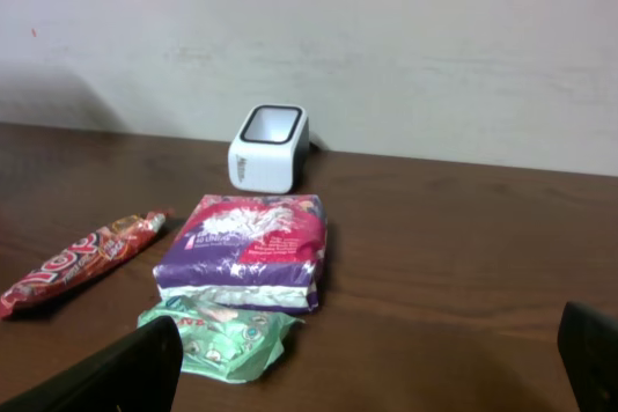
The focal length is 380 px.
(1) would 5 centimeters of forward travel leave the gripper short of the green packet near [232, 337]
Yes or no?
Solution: Yes
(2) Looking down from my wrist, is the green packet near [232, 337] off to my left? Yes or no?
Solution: Yes
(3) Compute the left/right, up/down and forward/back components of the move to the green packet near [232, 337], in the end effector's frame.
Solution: Left by 8.8 centimeters, down by 11.5 centimeters, forward by 12.2 centimeters
